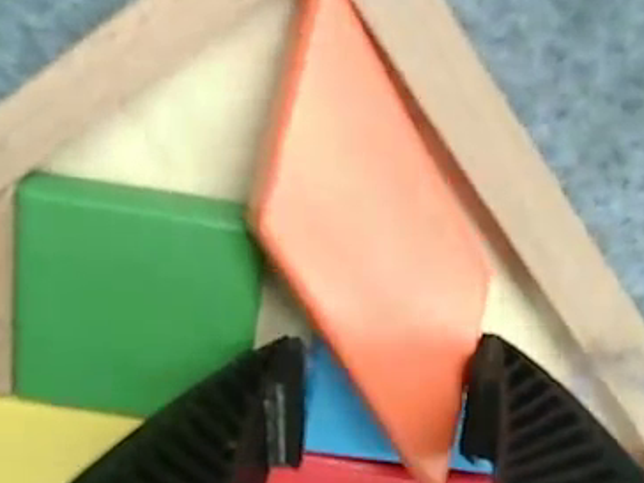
the green square located at <130, 294> width (real): 35 millimeters
the orange parallelogram located at <361, 230> to the square wooden tray located at <505, 160> dist: 22 millimeters
